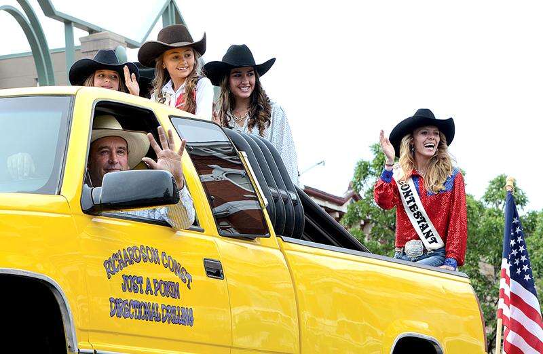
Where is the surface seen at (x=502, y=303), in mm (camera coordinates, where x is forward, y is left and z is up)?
(12648, -3055, -1673)

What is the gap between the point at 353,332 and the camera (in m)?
5.15

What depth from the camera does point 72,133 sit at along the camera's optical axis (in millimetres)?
3930

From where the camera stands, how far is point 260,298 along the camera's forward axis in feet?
14.8

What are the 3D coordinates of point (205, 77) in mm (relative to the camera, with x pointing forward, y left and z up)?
(6715, 464, 698)

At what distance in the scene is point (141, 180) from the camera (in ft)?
12.0

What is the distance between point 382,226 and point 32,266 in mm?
29240

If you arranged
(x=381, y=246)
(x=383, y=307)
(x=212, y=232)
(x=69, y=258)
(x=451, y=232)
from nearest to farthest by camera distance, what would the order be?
(x=69, y=258)
(x=212, y=232)
(x=383, y=307)
(x=451, y=232)
(x=381, y=246)

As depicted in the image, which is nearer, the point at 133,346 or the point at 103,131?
the point at 133,346

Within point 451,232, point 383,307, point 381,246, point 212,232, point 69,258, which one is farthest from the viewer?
point 381,246

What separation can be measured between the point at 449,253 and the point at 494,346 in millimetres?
31667

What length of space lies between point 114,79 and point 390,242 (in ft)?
88.2

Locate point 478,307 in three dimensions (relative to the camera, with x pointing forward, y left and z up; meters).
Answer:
(6.18, -1.34, -0.84)

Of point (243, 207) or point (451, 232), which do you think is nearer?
point (243, 207)

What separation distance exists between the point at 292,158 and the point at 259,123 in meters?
0.38

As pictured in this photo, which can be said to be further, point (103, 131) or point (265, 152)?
point (265, 152)

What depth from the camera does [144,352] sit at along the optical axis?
12.3 ft

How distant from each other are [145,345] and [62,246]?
0.55m

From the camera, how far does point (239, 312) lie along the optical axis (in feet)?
14.1

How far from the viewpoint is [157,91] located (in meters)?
6.90

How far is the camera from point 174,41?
281 inches

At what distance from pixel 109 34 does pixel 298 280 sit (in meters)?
10.4

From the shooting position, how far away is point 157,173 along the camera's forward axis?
371cm
